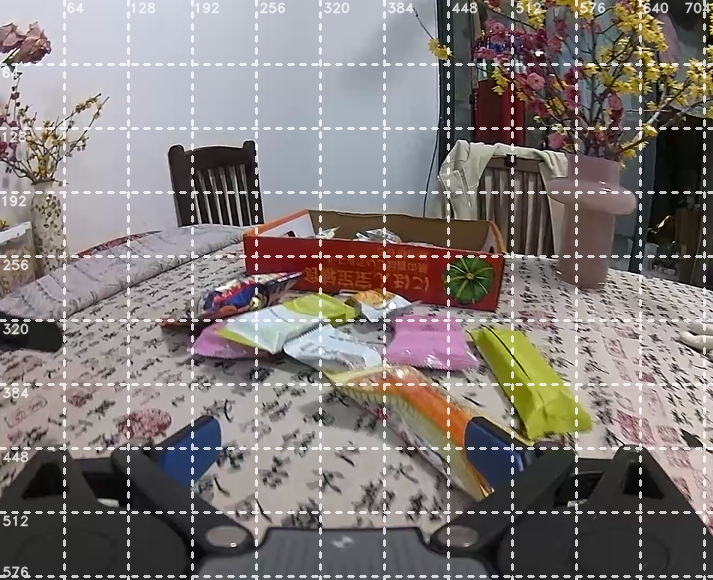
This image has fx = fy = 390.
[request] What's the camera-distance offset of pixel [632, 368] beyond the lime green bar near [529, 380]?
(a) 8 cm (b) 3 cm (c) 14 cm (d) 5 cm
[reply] d
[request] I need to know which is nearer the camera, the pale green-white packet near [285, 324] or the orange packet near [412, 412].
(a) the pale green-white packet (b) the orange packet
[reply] b
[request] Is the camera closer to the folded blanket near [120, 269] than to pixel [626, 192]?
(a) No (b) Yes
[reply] a
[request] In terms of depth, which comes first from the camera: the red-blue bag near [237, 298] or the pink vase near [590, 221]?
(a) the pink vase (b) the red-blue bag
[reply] b
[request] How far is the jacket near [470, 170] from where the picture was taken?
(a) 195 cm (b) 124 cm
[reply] b
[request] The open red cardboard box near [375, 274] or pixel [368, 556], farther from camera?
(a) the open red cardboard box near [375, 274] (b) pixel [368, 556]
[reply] a
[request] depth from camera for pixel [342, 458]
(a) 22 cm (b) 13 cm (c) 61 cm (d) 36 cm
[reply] a
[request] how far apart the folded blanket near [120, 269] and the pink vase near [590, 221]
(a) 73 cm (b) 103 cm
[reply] a
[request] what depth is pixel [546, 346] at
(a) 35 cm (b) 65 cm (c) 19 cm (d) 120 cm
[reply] a
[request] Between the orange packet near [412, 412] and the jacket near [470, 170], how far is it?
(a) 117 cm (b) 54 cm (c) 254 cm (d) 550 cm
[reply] a
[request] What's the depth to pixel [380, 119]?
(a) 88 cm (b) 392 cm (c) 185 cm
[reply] c
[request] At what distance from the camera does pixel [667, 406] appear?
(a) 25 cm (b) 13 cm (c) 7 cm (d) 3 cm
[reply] a
